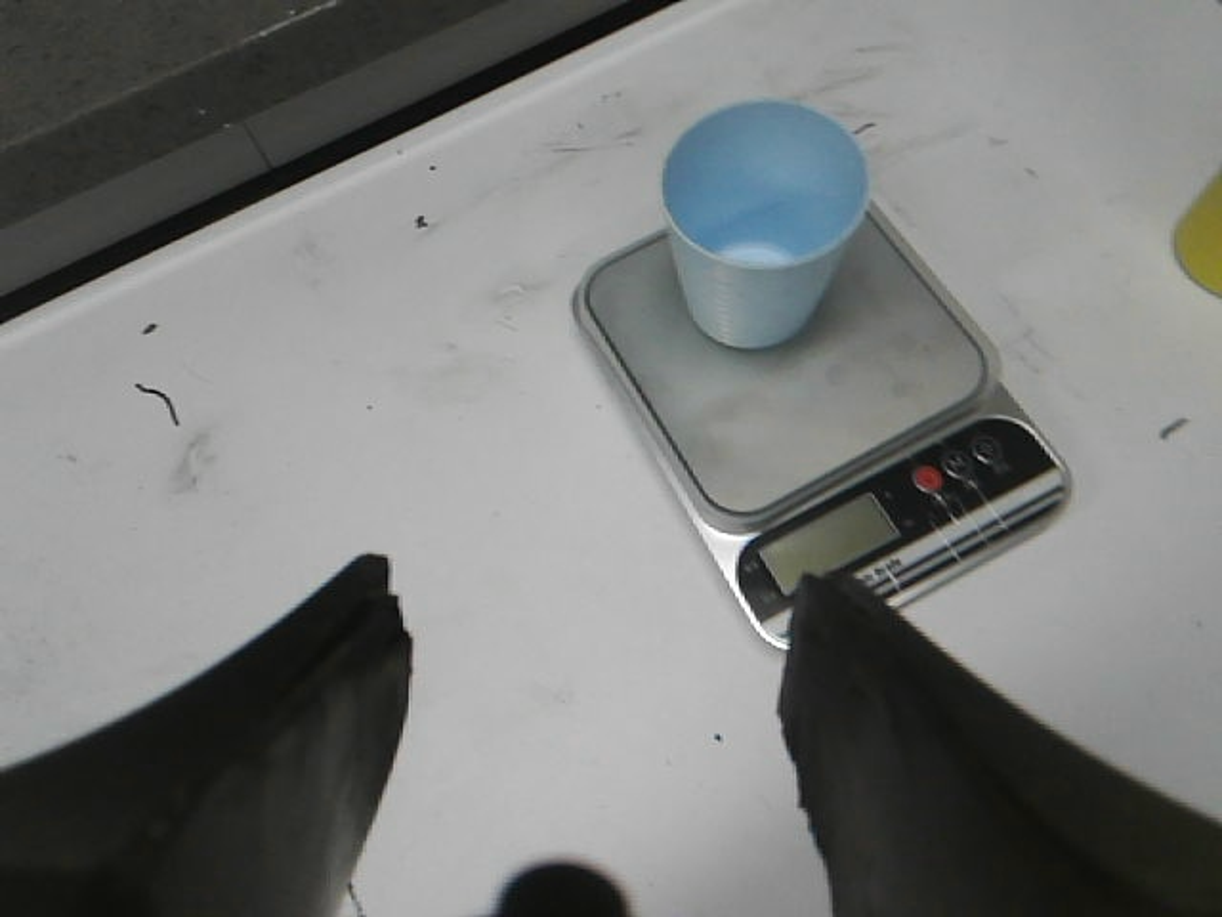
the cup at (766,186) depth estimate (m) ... 0.381
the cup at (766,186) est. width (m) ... 0.071
